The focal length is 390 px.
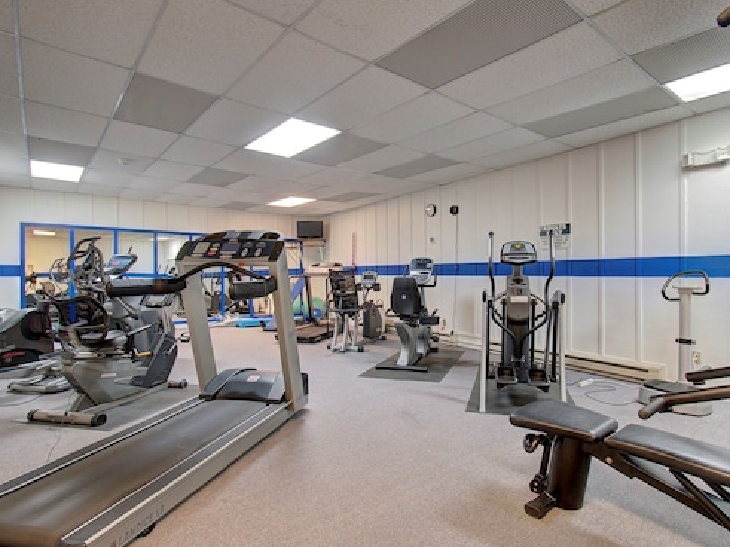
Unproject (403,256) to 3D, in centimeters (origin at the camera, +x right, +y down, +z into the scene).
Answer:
(78, -33, 748)

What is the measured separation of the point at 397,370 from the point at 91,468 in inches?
122

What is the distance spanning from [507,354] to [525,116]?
2.39m

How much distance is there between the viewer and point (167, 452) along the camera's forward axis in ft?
7.64

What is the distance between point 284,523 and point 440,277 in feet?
16.8

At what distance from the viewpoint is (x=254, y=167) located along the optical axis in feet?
18.5

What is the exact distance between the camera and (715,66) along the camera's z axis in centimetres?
263

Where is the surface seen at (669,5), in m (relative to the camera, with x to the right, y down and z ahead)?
(1.73, -1.52, 2.08)

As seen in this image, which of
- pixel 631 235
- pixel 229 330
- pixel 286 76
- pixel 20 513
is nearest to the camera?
pixel 20 513

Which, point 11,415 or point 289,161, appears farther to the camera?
point 289,161

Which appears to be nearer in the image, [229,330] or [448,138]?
[448,138]

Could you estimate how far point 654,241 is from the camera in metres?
3.83

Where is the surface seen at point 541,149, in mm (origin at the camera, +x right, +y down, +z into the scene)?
(2158, -1502, 4575)

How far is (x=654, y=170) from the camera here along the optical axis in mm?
3798

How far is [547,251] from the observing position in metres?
4.89

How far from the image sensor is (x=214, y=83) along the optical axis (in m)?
3.23

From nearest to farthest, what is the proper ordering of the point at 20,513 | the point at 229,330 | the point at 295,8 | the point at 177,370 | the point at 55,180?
the point at 20,513, the point at 295,8, the point at 177,370, the point at 55,180, the point at 229,330

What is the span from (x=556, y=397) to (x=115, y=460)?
10.9ft

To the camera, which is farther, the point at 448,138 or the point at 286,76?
the point at 448,138

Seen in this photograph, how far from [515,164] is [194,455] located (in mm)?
4914

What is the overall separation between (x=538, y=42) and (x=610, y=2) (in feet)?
1.52

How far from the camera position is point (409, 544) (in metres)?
1.68

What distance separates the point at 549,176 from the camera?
4.84 m
